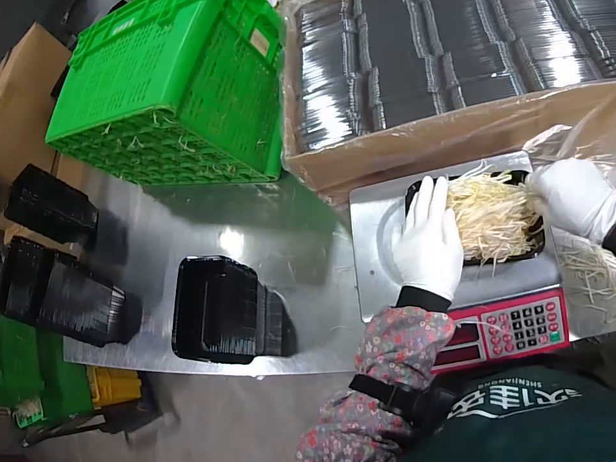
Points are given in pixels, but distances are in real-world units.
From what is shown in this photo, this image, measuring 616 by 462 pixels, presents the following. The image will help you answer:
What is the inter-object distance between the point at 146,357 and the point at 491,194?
0.90 metres

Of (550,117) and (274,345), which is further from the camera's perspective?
(274,345)

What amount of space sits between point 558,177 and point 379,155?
277 millimetres

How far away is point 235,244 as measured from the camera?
87.3 centimetres

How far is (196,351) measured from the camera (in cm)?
68.1

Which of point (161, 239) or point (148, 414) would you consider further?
point (148, 414)

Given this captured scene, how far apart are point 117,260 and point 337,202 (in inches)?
29.01

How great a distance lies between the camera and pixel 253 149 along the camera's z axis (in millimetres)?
800

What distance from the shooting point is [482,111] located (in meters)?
0.48

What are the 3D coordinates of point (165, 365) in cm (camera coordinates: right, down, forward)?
(-36.3, 32.0, 89.0)

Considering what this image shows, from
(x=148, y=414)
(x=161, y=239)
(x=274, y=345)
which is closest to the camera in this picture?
(x=274, y=345)

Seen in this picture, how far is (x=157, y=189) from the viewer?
1079 millimetres

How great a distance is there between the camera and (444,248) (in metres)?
0.45

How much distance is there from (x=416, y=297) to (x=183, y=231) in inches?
27.12

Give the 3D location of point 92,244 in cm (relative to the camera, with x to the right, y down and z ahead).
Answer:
(-71.9, 4.9, 116.7)

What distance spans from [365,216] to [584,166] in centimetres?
34.9

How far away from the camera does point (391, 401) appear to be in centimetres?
39.3

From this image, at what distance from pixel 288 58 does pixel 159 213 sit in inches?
22.49

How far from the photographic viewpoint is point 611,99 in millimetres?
426

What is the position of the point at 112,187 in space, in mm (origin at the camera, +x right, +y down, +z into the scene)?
(-694, -137, 1259)

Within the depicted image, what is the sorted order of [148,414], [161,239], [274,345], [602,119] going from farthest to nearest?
[148,414] → [161,239] → [274,345] → [602,119]

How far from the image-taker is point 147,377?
1.84 meters
